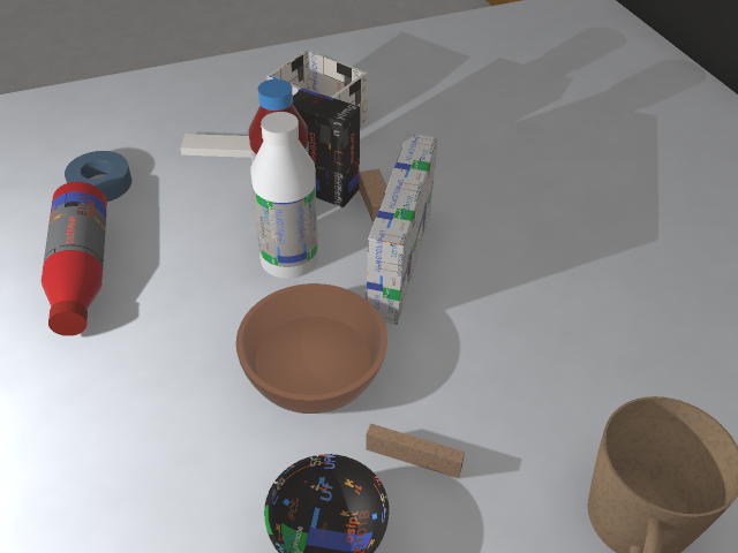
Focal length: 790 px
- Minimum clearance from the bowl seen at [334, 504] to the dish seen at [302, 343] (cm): 4.9 cm
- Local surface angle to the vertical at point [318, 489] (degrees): 46 deg
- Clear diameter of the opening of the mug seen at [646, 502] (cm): 8.6 cm
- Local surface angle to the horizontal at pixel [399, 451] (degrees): 89 deg
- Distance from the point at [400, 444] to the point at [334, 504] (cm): 6.4 cm
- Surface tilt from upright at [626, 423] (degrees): 5 deg
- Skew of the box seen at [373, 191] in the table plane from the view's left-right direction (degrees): 75 deg
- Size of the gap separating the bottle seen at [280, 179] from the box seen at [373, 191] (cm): 6.7 cm
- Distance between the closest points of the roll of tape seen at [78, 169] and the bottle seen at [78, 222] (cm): 2.5 cm
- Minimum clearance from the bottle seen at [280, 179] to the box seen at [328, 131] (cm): 6.0 cm
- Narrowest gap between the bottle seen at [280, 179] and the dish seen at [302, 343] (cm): 4.0 cm
